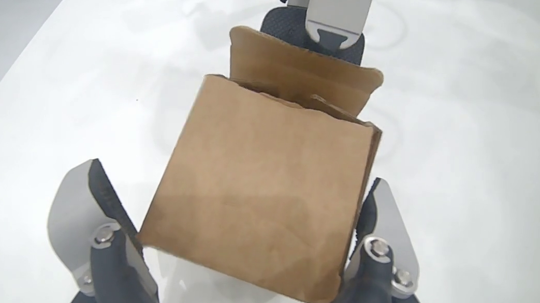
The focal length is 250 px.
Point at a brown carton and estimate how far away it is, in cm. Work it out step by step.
Location: (259, 195)
Edge pixels: (233, 276), (309, 51)
Size in the image = sqrt((309 - 233)^2 + (276 - 51)^2) = 237 px
Real size: about 9.7 cm
Depth = focal length * real size / size in the image = 250 * 9.7 / 237 = 10.2 cm
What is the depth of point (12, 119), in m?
0.20
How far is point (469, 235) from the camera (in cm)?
18.0
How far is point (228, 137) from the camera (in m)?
0.11
